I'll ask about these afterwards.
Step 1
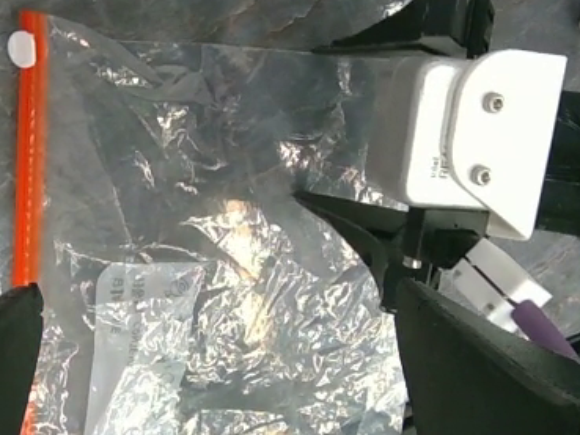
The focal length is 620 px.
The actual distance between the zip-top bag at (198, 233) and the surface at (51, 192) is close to 8.1 cm.
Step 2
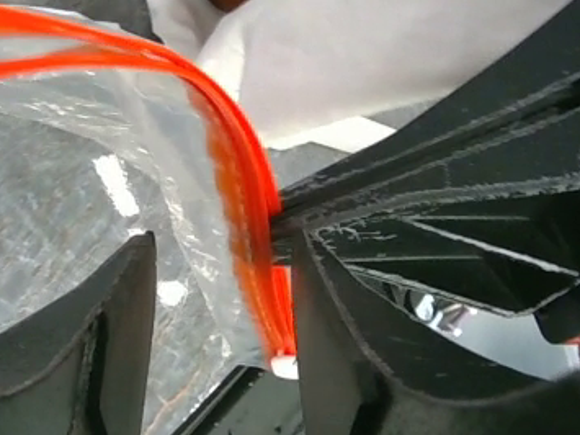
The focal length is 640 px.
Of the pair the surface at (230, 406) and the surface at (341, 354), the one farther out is the surface at (230, 406).
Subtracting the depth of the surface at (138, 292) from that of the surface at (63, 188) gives 26.3 cm.
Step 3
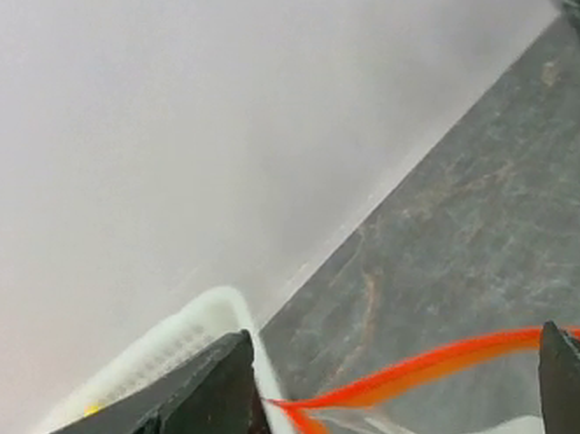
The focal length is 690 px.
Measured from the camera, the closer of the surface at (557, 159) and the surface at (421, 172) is the surface at (557, 159).
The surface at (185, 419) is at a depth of 10.2 cm.
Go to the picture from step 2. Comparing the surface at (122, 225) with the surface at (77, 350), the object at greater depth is the surface at (122, 225).
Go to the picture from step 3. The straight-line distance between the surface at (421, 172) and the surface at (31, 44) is 35.1 cm.
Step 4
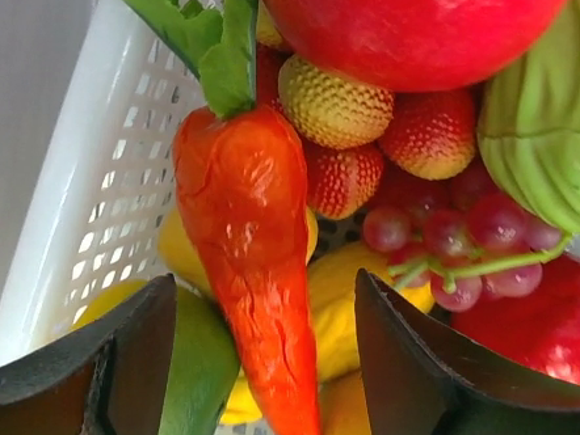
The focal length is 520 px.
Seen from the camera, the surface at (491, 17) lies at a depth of 10.9 cm.
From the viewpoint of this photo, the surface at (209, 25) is 11.7 cm away.
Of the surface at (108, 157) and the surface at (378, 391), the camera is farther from the surface at (108, 157).
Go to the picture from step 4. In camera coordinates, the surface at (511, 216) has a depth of 16.5 cm.
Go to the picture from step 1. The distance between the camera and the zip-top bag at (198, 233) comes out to 33.0 cm.
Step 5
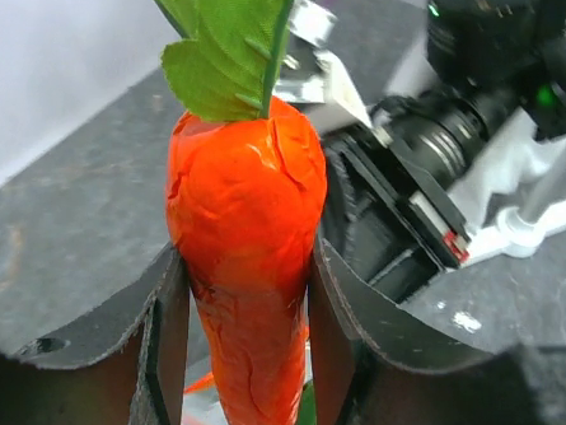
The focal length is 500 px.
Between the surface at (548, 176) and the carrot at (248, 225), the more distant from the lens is the surface at (548, 176).
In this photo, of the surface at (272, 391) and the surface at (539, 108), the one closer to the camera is the surface at (272, 391).
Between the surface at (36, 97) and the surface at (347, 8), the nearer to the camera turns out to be the surface at (36, 97).
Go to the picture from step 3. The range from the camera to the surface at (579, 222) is 51.8 cm.
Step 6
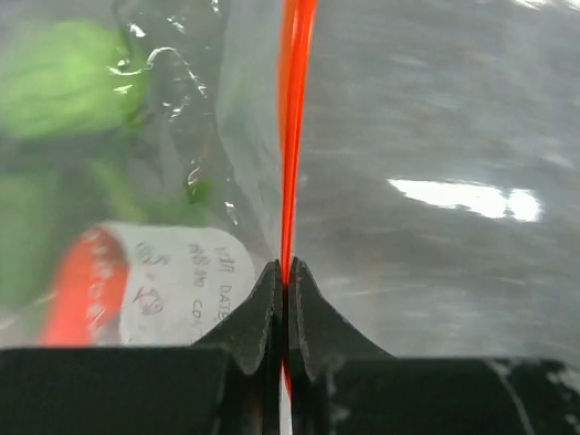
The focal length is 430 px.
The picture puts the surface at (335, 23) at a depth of 23.5 cm.
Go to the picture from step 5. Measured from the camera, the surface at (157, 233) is 59.0 cm away.
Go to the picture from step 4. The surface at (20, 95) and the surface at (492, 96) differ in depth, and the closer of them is the surface at (492, 96).
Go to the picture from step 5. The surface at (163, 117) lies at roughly 70.3 cm from the camera.
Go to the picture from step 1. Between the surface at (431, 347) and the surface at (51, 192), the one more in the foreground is the surface at (431, 347).
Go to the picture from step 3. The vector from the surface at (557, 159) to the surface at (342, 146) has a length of 20.2 cm.
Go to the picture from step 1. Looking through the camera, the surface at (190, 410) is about 35.3 cm away.
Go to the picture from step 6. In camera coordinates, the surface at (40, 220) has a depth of 28.2 cm.
